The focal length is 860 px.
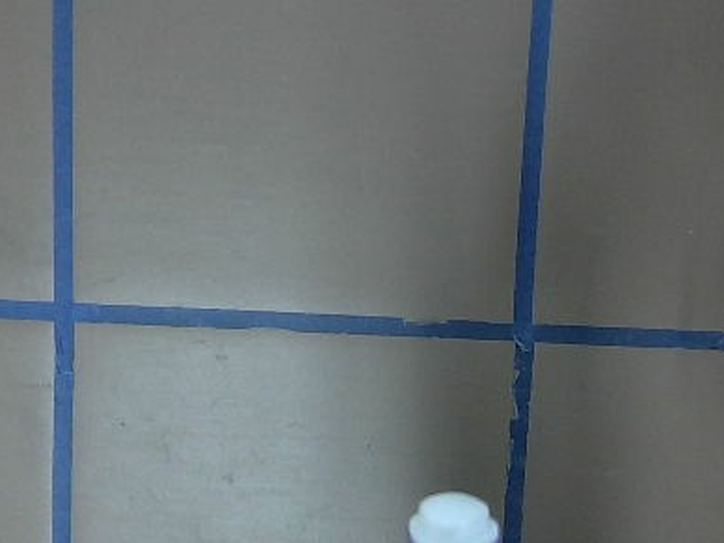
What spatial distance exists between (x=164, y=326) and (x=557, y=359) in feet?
0.679

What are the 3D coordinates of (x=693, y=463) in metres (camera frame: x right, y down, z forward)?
(0.177, 0.103, 0.454)

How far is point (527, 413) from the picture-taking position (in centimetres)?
45.4

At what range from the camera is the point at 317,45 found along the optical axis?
1.447ft

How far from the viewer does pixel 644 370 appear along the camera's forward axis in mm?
450

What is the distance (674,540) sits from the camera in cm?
45.7

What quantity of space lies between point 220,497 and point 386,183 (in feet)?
0.620

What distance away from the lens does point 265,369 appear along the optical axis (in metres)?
0.454

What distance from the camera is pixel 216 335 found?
454 mm

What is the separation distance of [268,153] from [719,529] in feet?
1.025

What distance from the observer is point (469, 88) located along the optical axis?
441mm

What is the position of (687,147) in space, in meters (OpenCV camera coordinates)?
(0.167, -0.064, 0.441)

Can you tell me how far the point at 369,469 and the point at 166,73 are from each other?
0.757 ft

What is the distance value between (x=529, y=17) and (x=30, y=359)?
312mm

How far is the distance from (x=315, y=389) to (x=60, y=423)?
136 mm

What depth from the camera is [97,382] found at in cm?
45.6

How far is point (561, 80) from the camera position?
0.440m

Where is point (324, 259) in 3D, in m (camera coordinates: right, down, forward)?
(-0.019, -0.006, 0.449)
